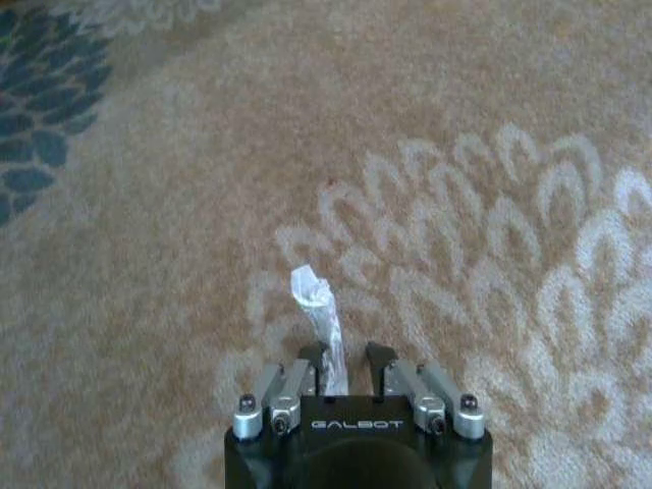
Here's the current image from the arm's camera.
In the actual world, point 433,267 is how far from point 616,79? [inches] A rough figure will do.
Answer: 10 inches.
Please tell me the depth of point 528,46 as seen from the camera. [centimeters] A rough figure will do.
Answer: 33 centimeters.
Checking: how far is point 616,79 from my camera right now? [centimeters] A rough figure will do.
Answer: 30 centimeters.
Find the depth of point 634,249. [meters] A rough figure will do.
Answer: 0.23 meters.
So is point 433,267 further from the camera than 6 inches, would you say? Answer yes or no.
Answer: Yes.
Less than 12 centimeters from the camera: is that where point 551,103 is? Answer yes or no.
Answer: No.
